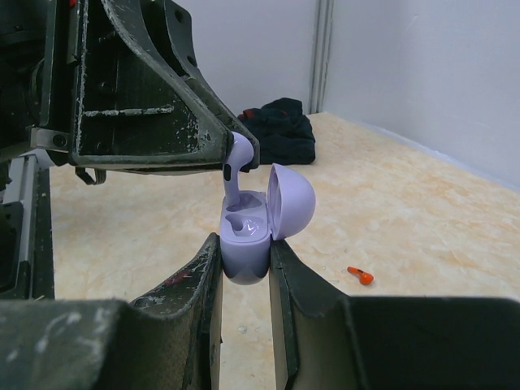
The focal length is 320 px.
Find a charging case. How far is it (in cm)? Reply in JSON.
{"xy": [258, 219], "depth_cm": 13.2}
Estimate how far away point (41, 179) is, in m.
0.593
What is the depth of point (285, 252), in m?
0.119
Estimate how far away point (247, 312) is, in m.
0.338
